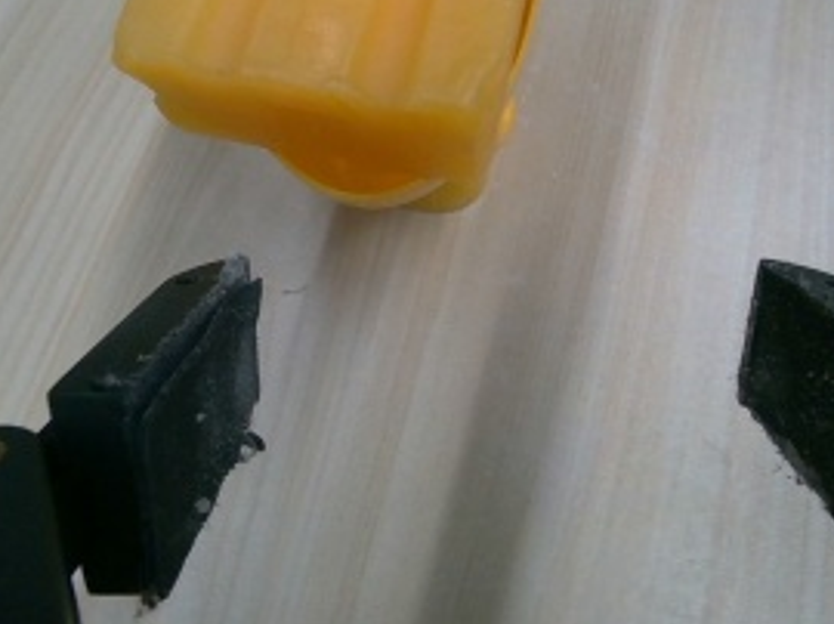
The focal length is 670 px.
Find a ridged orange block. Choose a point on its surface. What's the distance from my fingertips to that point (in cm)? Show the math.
Where the fingertips would meet: pixel (499, 301), depth ≈ 11.4 cm
Ridged orange block: pixel (325, 23), depth ≈ 11.6 cm
Ahead = object depth - fingertip depth = 11.6 - 11.4 = 0.2 cm
Right of the fingertips ≈ -3.0 cm
Down from the fingertips ≈ -4.8 cm
Distance = sqrt(ahead^2 + right^2 + down^2) = sqrt(0.2^2 + (-3.0)^2 + (-4.8)^2) = 5.7 cm
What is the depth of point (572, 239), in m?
0.194
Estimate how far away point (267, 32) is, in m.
0.117
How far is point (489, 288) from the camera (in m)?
0.190
